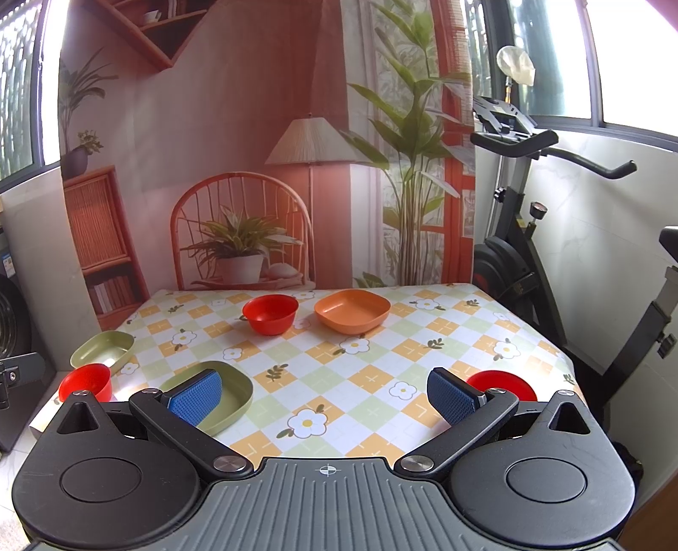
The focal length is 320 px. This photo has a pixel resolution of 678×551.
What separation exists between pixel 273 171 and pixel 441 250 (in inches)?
21.87

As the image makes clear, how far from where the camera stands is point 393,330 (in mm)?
646

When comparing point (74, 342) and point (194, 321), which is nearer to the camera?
point (194, 321)

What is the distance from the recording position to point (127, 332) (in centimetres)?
64.1

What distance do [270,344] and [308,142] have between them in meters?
0.53

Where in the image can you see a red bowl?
[271,314]

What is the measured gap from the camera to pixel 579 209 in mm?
870

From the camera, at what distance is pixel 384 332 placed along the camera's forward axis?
2.095 feet

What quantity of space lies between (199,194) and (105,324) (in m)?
0.56

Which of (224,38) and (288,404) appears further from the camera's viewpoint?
(224,38)

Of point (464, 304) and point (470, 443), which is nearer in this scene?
point (470, 443)

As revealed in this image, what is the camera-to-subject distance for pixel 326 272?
97.2cm

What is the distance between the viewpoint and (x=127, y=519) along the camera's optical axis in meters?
0.03

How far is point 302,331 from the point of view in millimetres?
652

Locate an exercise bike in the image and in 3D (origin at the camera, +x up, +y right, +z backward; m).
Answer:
[530,263], at (0.046, 0.580, -0.836)

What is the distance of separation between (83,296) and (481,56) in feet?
7.28

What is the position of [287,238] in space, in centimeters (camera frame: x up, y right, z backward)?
(10.8, -14.8, -91.1)

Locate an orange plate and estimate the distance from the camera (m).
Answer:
(353,312), 0.719 m

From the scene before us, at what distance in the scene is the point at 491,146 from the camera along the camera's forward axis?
0.67m

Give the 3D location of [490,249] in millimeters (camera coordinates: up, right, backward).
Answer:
(95, 524, -1013)
